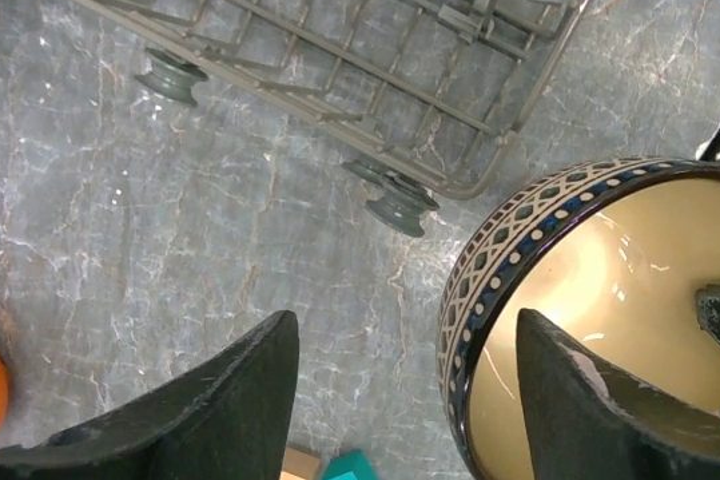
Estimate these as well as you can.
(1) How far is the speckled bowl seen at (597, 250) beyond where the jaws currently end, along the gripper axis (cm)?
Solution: approx. 4 cm
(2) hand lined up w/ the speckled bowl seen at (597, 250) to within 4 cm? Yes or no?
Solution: no
